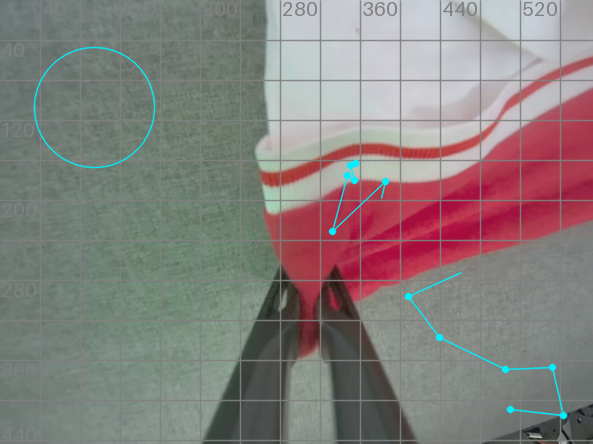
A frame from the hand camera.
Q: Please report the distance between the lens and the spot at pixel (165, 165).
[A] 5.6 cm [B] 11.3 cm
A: [B]
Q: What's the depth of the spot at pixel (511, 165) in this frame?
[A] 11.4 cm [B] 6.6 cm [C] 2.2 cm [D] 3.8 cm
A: [A]
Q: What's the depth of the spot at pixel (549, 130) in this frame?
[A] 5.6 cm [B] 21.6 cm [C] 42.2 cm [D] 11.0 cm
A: [D]
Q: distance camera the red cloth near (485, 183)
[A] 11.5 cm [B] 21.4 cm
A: [A]
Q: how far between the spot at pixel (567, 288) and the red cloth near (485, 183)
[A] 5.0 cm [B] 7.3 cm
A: [B]
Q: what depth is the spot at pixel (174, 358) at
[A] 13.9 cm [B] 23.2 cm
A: [A]
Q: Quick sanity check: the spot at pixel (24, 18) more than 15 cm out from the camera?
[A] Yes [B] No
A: [B]
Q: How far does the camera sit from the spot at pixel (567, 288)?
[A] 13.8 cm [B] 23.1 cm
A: [A]
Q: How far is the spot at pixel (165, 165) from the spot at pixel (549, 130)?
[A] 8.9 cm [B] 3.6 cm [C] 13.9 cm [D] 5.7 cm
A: [C]
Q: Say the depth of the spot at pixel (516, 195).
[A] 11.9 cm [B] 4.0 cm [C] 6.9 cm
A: [A]
